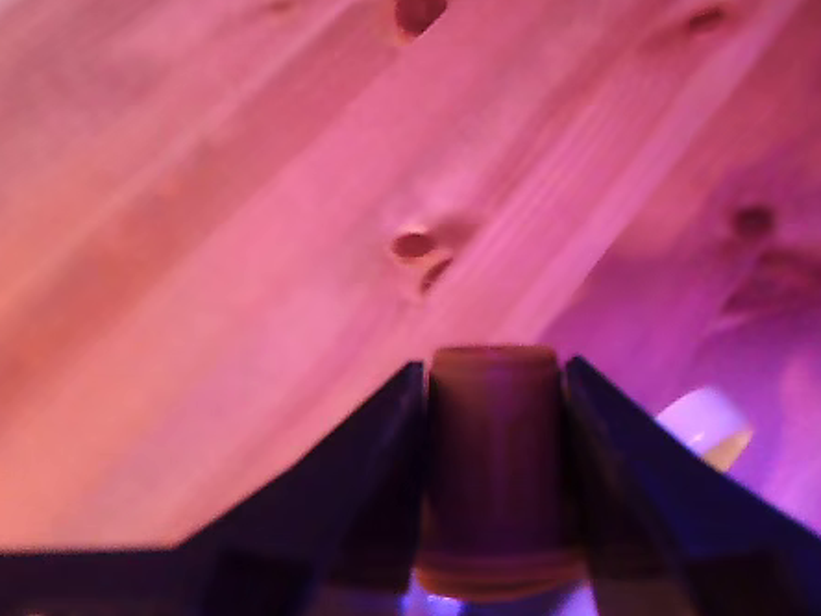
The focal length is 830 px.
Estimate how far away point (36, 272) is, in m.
0.355
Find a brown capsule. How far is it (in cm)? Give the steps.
Position in the image: (494, 461)
Edges: (428, 474), (563, 474)
Size in the image = 563 − 428 = 135 px
Actual size ≈ 1.8 cm
Depth = focal length × actual size / size in the image = 830 × 1.8 / 135 = 11.1 cm
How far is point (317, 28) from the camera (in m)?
0.413
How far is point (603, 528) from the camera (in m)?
0.098
